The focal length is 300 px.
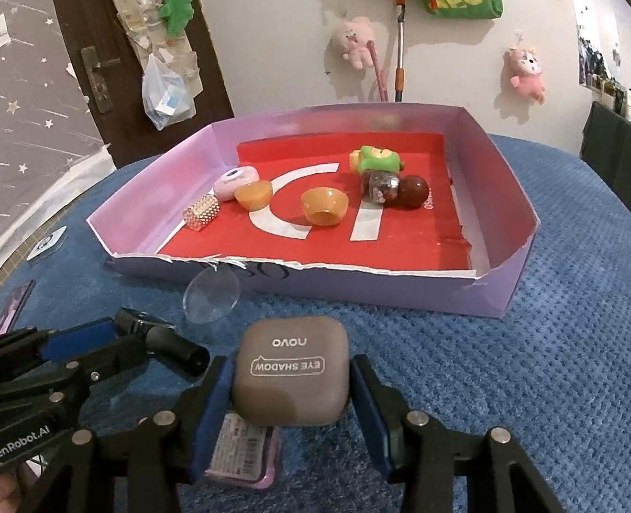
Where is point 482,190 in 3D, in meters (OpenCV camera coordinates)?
(0.134, -0.055, 0.204)

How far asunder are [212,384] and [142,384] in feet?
0.330

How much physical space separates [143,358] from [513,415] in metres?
0.201

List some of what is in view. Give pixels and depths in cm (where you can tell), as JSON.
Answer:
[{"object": "brown ball", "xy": [413, 190], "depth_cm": 22.6}, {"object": "pink flat package", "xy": [241, 453], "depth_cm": 9.8}, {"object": "green toy", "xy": [377, 159], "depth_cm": 25.0}, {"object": "phone", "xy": [14, 305]}]

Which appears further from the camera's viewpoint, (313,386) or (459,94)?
(459,94)

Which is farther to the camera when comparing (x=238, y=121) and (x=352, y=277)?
(x=238, y=121)

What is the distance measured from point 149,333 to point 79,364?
5.0 centimetres

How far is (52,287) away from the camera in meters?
0.257

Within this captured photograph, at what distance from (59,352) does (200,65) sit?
1.413 metres

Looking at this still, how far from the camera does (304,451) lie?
11.2 cm

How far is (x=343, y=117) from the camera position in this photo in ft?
1.002

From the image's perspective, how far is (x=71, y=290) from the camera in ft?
0.792

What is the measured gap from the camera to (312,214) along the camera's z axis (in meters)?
0.226

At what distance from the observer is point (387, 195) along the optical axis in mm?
234

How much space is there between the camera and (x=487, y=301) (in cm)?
13.8

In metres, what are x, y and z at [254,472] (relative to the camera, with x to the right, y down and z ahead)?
(-0.023, 0.085, 0.091)

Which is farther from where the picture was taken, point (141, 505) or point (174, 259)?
point (174, 259)

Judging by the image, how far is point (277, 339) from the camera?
119 mm
